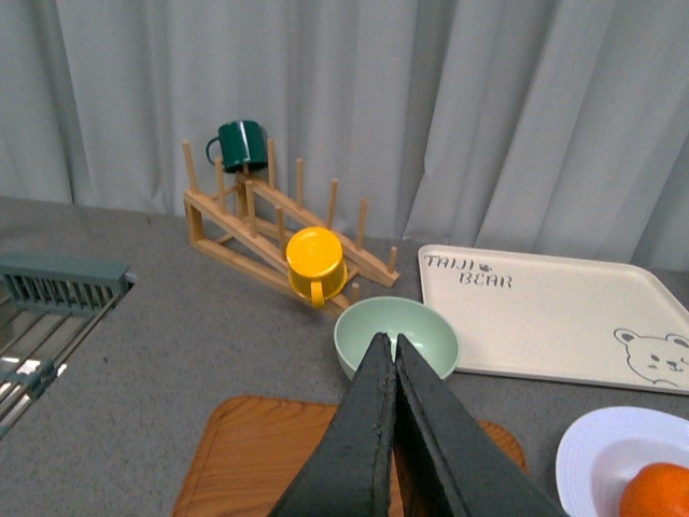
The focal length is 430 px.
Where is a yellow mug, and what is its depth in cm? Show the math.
Location: (317, 275)
Edges: (312, 228), (321, 307)
Size in the image = sqrt((321 - 312)^2 + (307 - 228)^2) = 80 px
Real size ≈ 9.5 cm
Distance = focal length * real size / size in the image = 430 * 9.5 / 80 = 51.1 cm
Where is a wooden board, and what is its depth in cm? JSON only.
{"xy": [256, 442], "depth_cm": 40.0}
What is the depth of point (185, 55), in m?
0.636
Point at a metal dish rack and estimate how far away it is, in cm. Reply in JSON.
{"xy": [56, 296], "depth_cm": 63.8}
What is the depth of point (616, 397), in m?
0.493
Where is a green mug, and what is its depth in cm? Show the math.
Location: (240, 137)
Edges: (233, 122), (237, 168)
Size in the image = sqrt((237 - 233)^2 + (168 - 122)^2) = 46 px
Real size ≈ 7.1 cm
Distance = focal length * real size / size in the image = 430 * 7.1 / 46 = 66.4 cm
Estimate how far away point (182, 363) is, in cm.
48.8
